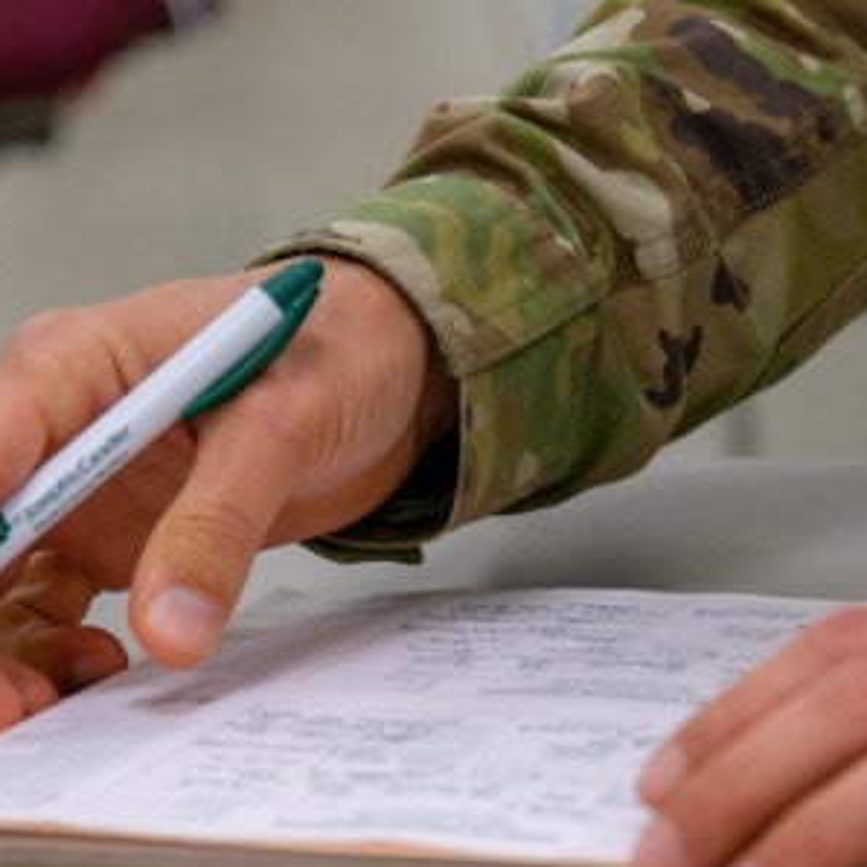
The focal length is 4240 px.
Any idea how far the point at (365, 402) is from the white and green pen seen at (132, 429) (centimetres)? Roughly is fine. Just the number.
7
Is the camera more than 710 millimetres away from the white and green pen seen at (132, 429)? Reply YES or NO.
YES.
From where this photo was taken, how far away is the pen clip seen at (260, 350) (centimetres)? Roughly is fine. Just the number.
101
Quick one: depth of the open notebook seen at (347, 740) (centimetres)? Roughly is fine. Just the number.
93
